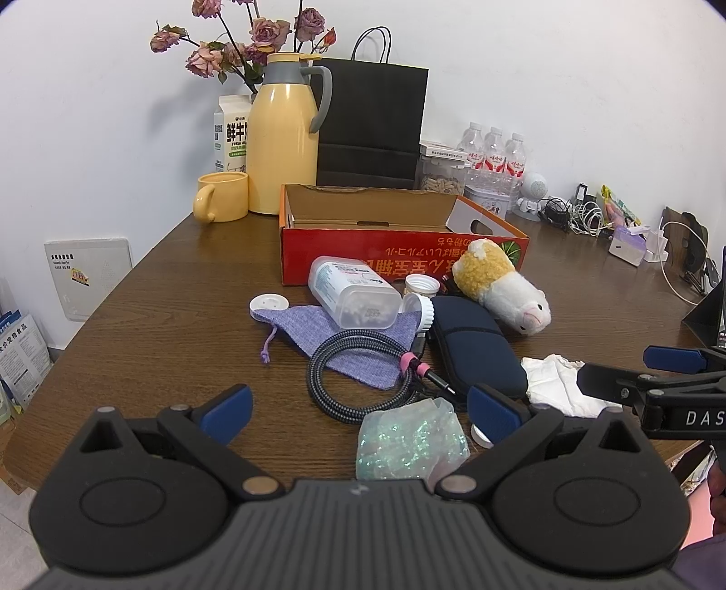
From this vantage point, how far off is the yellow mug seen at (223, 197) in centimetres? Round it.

54 cm.

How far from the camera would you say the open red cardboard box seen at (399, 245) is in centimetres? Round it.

38 cm.

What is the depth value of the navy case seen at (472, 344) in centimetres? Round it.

28 cm.

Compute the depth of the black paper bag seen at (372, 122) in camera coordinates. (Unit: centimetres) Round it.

66 cm.

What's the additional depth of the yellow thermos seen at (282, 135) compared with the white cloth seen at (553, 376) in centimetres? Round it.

25 cm.

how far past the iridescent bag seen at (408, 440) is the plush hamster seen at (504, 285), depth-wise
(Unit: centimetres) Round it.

16 cm.

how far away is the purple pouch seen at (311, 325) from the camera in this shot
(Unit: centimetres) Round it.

30 cm.

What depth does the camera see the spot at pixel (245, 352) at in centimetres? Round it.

29 cm.

